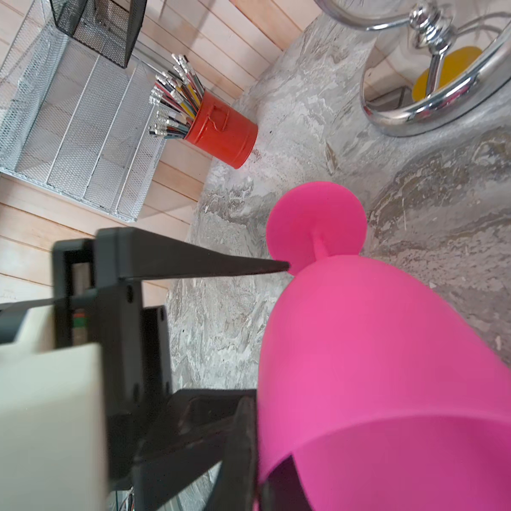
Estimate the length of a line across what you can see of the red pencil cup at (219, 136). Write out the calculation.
Real size ≈ 8.6 cm
Opposite edges: (210, 153), (234, 110)
Size in pixels = √((234 − 210)² + (153 − 110)²) = 49 px
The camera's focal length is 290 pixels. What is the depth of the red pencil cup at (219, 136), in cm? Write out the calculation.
Distance from the camera = focal length × real size ÷ size in pixels = 290 × 8.6 ÷ 49 = 50.9 cm
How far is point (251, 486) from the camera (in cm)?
6.1
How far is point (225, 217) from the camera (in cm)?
54.8
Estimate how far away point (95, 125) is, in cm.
62.2
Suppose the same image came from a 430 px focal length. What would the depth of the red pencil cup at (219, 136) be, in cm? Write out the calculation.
Distance from the camera = focal length × real size ÷ size in pixels = 430 × 8.6 ÷ 49 = 75.5 cm
